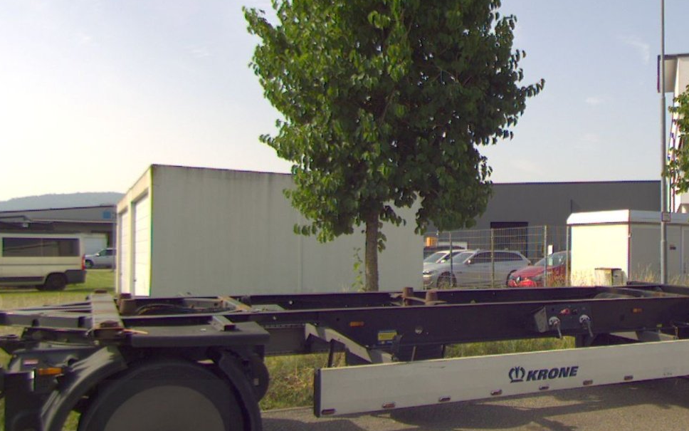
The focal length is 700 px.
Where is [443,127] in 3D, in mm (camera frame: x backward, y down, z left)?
(-7744, -932, -1105)

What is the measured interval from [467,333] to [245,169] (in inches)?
417

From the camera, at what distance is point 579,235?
1696cm

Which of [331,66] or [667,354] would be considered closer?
[667,354]

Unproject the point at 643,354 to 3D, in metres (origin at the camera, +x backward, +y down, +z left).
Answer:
(-5.41, 1.09, -2.44)

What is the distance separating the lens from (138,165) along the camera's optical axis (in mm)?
15824

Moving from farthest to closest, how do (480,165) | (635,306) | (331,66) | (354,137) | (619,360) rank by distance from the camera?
(480,165) > (354,137) > (331,66) > (635,306) > (619,360)

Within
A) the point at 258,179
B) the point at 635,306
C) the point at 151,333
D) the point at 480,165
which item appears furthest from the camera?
the point at 258,179

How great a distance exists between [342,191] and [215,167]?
7.98 metres

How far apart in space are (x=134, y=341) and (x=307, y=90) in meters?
4.21

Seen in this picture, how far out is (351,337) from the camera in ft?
16.5

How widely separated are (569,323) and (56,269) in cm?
2651

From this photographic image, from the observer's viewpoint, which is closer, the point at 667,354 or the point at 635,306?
the point at 667,354

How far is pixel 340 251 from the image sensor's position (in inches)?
629

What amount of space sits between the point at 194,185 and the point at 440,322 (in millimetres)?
10557

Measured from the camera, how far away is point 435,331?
5280mm

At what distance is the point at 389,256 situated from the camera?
16359mm

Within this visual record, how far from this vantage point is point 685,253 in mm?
16126

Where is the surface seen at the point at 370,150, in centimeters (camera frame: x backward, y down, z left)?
(-738, -64, -28)

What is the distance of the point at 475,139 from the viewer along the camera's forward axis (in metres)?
8.60

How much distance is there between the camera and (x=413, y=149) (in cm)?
854

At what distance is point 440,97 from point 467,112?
0.34m

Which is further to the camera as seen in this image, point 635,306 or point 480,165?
point 480,165
